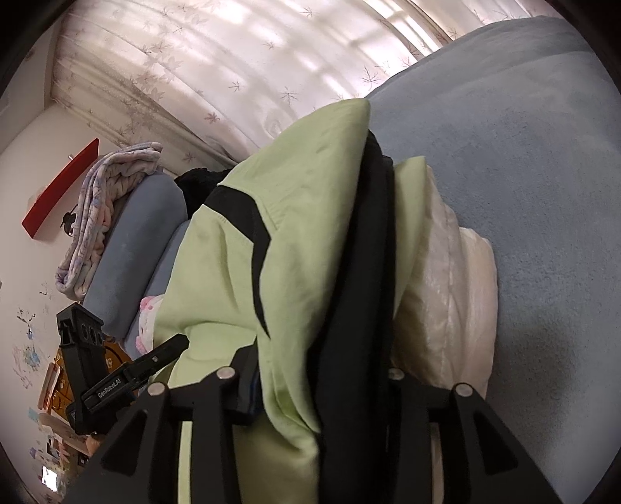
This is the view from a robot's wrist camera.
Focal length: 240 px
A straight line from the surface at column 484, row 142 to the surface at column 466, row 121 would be 0.067 metres long.
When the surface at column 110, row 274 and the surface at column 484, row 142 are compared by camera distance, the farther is the surface at column 110, row 274.
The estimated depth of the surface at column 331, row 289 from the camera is 0.076 metres.
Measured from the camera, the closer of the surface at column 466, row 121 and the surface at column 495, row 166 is the surface at column 495, row 166.
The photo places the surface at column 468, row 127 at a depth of 0.220 metres.
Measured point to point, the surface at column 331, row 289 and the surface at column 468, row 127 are 0.309 metres apart.
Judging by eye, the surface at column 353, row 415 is 0.062 metres from the camera.
